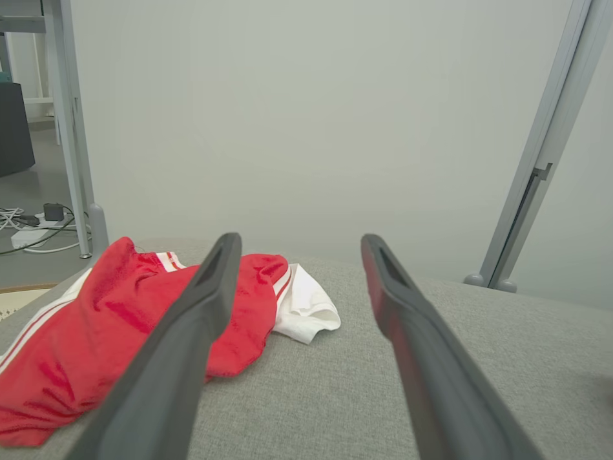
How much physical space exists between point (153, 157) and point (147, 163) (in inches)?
0.93

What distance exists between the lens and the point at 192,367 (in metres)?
0.07

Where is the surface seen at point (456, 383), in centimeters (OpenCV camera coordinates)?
(2.9, 3.0, 6.0)

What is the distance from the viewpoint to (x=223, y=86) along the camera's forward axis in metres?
0.66

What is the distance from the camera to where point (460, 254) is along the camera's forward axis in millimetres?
693

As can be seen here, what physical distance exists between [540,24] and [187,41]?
0.66 m

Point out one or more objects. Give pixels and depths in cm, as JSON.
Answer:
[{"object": "crumpled garment", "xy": [111, 327], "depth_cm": 21.4}]

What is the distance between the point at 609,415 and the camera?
0.24m

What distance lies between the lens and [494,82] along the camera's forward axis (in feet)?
1.83

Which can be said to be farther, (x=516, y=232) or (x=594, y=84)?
(x=516, y=232)

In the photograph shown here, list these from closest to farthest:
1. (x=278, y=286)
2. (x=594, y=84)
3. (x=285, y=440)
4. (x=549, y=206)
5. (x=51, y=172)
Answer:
1. (x=285, y=440)
2. (x=278, y=286)
3. (x=594, y=84)
4. (x=549, y=206)
5. (x=51, y=172)

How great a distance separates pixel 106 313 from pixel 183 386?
0.20m

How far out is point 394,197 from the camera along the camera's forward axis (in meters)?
0.68

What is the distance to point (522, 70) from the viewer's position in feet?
1.78

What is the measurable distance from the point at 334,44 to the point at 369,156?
22.4 centimetres

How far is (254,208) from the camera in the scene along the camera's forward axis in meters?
0.75

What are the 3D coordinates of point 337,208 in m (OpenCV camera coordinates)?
(0.071, -0.047, 0.711)

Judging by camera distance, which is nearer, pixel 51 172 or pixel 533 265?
pixel 533 265
